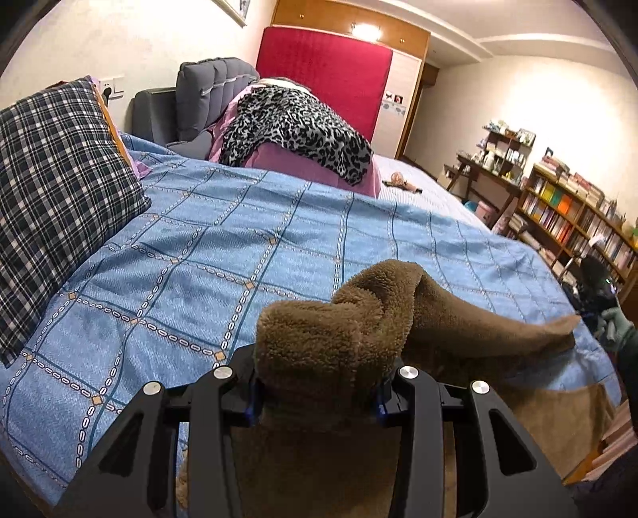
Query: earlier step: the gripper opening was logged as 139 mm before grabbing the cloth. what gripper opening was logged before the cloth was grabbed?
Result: the logged gripper opening was 139 mm.
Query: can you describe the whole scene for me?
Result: a black gripper is holding a fuzzy brown cloth over a bed with a blue patterned cover. a checkered pillow sits on the left, and another bed with pink bedding and a black and white spotted cloth is behind it. bookshelves full of books stand along the wall on the right.
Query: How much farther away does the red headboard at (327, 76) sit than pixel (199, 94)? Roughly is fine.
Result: 170 cm
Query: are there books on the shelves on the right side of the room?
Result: yes, the shelves there are filled with books.
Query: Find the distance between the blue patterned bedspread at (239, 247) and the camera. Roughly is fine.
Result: 42 cm
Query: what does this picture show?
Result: it shows a bedroom seen from a gripper's camera, with the gripper handling a brown fabric at a bed.
